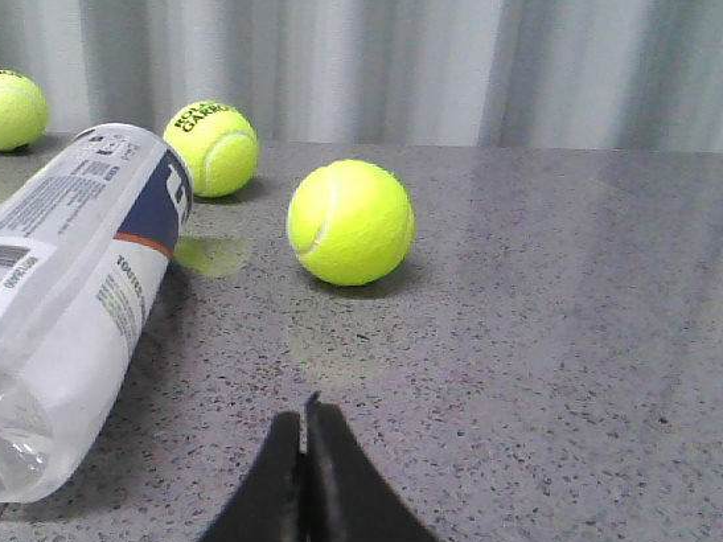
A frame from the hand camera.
[request] Turn this picture upside down. Is the plain yellow-green ball located at x=350, y=216 then on the left or right of the Wilson tennis ball located at x=213, y=136?
[reply] Left
[request] Swinging the camera left or right would put the Wilson tennis ball located at x=213, y=136 farther from the centre of view. Which is it?
[reply] Right
